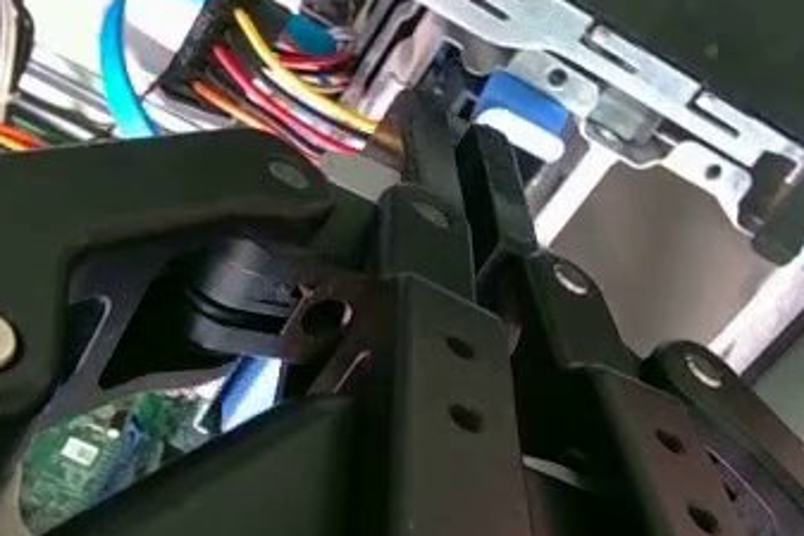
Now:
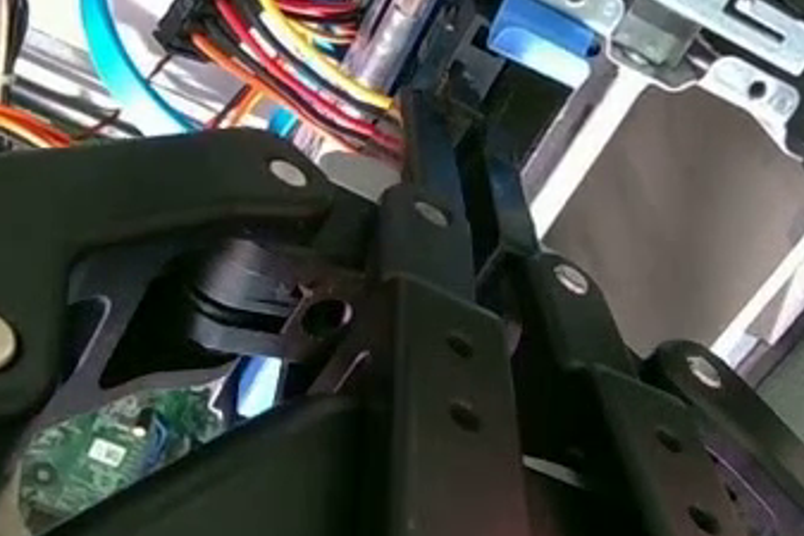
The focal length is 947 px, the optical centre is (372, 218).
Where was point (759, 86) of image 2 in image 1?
[716, 169]
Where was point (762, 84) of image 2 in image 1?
[718, 167]
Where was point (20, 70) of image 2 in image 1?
[23, 85]
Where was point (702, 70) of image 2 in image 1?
[667, 148]
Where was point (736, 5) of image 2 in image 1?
[697, 102]
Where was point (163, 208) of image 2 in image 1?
on the gripper
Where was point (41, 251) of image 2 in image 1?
on the gripper
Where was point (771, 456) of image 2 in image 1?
on the gripper
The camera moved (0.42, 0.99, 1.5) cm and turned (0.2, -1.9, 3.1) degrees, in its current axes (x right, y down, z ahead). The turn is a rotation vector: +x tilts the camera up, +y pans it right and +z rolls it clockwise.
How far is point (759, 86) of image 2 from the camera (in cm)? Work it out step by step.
In image 1: (716, 169)
Lens distortion: small
Corrected for the turn = (716, 169) rotated by (-0.2, 1.9, -3.1) degrees = (749, 152)
Parallax in y = 152 - 86 = 66 px
Pixels from centre = 152 - 218 = -66 px
Depth = (focal length * move down - pixels from centre * move ahead) / parallax = (947 * 0.99 - (-66) * 1.5) / 66 = (937.53 - (-99)) / 66 = 1036.53 / 66 = 15.7 cm
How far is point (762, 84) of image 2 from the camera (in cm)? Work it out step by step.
In image 1: (718, 167)
Lens distortion: small
Corrected for the turn = (718, 167) rotated by (-0.2, 1.9, -3.1) degrees = (751, 150)
Parallax in y = 150 - 84 = 66 px
Pixels from centre = 150 - 218 = -68 px
Depth = (focal length * move down - pixels from centre * move ahead) / parallax = (947 * 0.99 - (-68) * 1.5) / 66 = (937.53 - (-102)) / 66 = 1039.53 / 66 = 15.8 cm
